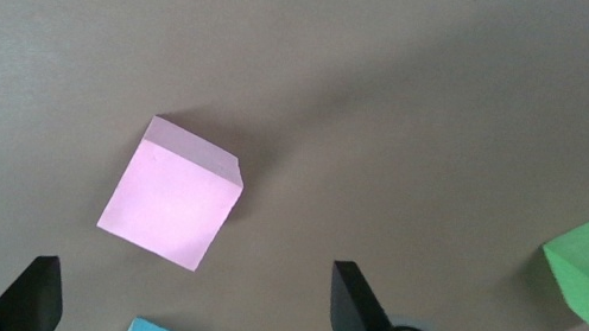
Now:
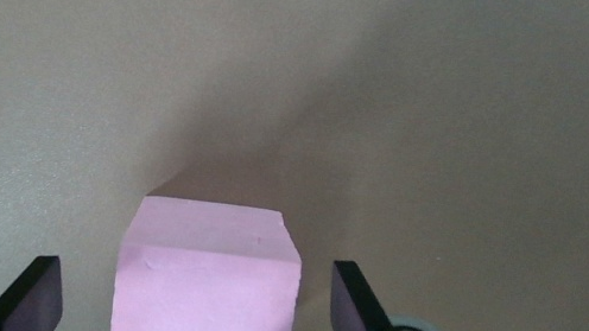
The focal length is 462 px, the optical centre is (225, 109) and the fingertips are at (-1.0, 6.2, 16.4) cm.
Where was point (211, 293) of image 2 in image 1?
[185, 187]
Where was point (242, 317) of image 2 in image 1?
[197, 207]
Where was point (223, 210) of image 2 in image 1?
[204, 143]
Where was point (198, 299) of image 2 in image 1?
[176, 187]
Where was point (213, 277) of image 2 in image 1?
[190, 178]
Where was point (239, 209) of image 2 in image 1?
[213, 146]
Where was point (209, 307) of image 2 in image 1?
[180, 194]
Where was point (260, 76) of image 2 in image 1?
[263, 66]
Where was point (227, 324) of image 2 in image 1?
[187, 207]
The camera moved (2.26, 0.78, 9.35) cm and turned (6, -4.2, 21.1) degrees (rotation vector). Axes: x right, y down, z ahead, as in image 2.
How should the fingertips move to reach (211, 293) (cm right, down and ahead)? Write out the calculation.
In image 1: (185, 187)
Lens distortion: small
With the camera's turn undone = (185, 187) rotated by (-6, 4.2, -21.1) degrees = (258, 240)
Shift in y = 240 − 293 = -53 px
Pixels from centre = 240 − 109 = 131 px
Depth = (focal length × move down − pixels from centre × move ahead) / shift = (462 × 0.78 − 131 × 9.35) / (-53) = (360.36 − 1224.85) / (-53) = -864.49 / (-53) = 16.3 cm
Right of the camera = (x − centre x) × depth / focal length = (211 − 225) × 16.3 / 462 = -0.5 cm
Down from the camera = (y − centre y) × depth / focal length = (293 − 109) × 16.3 / 462 = 6.5 cm
Offset = (right, down, depth) − fingertips = (-0.5, 6.5, 16.3) − (-1.0, 6.2, 16.4) = (0.5, 0.3, -0.1) cm
Is that point where the fingertips would close? yes
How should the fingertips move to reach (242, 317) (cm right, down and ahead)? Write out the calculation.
In image 1: (197, 207)
Lens distortion: small
With the camera's turn undone = (197, 207) rotated by (-6, 4.2, -21.1) degrees = (277, 255)
Shift in y = 255 − 317 = -62 px
Pixels from centre = 255 − 109 = 146 px
Depth = (focal length × move down − pixels from centre × move ahead) / shift = (462 × 0.78 − 146 × 9.35) / (-62) = (360.36 − 1365.1) / (-62) = -1004.74 / (-62) = 16.2 cm
Right of the camera = (x − centre x) × depth / focal length = (242 − 225) × 16.2 / 462 = 0.6 cm
Down from the camera = (y − centre y) × depth / focal length = (317 − 109) × 16.2 / 462 = 7.3 cm
Offset = (right, down, depth) − fingertips = (0.6, 7.3, 16.2) − (-1.0, 6.2, 16.4) = (1.6, 1.1, -0.2) cm
Is that point where the fingertips would close? maybe
